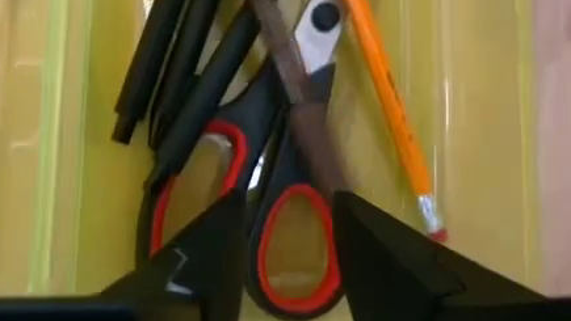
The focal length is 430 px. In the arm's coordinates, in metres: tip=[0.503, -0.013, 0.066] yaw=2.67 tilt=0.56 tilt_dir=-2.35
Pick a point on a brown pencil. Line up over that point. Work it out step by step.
Brown pencil: pixel (259, 11)
Going straight down, the gripper lands at: (263, 209)
Error right in the image ≈ -0.003 m
Error up in the image ≈ 0.066 m
Image right, in the arm's axes = (cos(yaw), sin(yaw)) = (cos(2.67), sin(2.67)) = (-0.891, 0.454)
Image up, in the arm's axes = (-sin(yaw), cos(yaw)) = (-0.454, -0.891)
Move = error right * image right + error up * image up = -0.003 * (-0.891, 0.454) + 0.066 * (-0.454, -0.891) = (-0.027, -0.060) m
Target = tip + move = (0.503, -0.013) + (-0.027, -0.060) = (0.476, -0.073) m
Length of the move = sqrt((-0.027)^2 + (-0.060)^2) = 0.066 m
Lined up before moving (within 0.02 m)? 0.066 >= 0.02, so no
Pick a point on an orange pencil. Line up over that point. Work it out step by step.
Orange pencil: pixel (373, 64)
Going straight down, the gripper lands at: (263, 209)
Error right in the image ≈ 0.039 m
Error up in the image ≈ 0.050 m
Image right, in the arm's axes = (cos(yaw), sin(yaw)) = (cos(2.67), sin(2.67)) = (-0.891, 0.454)
Image up, in the arm's axes = (-sin(yaw), cos(yaw)) = (-0.454, -0.891)
Move = error right * image right + error up * image up = 0.039 * (-0.891, 0.454) + 0.050 * (-0.454, -0.891) = (-0.057, -0.027) m
Target = tip + move = (0.503, -0.013) + (-0.057, -0.027) = (0.446, -0.040) m
Length of the move = sqrt((-0.057)^2 + (-0.027)^2) = 0.063 m
Lined up before moving (within 0.02 m)? 0.063 >= 0.02, so no
